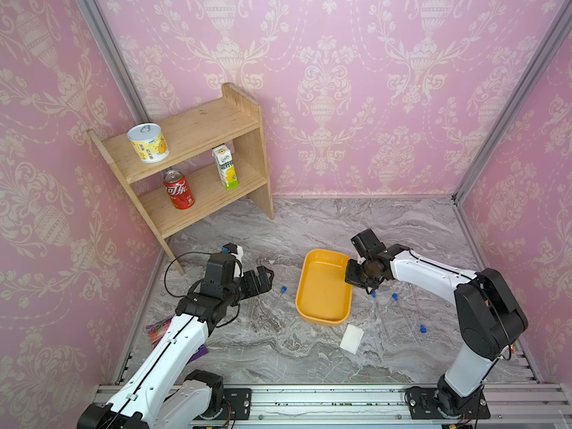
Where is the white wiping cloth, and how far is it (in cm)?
(353, 336), 86.3 cm
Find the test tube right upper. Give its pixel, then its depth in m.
(395, 296), 0.952 m
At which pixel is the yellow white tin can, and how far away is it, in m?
(148, 140), 0.672 m
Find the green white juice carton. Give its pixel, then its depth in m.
(222, 155), 0.867 m
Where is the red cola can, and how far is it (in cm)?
(176, 182), 82.1 cm
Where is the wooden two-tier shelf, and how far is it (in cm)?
(176, 168), 115.6 cm
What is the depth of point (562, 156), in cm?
77.7
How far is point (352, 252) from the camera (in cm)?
105.8
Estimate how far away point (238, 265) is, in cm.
65.1
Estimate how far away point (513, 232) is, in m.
0.958
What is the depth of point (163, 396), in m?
0.459
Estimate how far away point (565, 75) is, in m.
0.764
